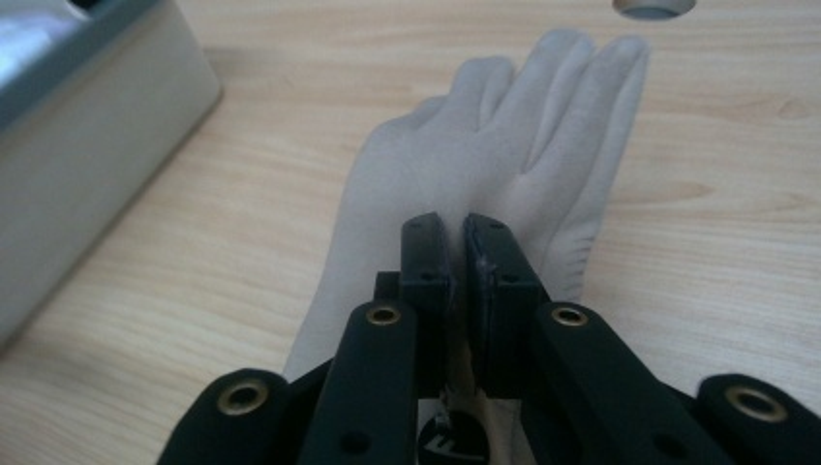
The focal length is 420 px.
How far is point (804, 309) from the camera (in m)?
0.154
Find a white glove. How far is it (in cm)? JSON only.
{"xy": [506, 150], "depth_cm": 16.7}
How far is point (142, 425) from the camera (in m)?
0.176
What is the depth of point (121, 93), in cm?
23.7
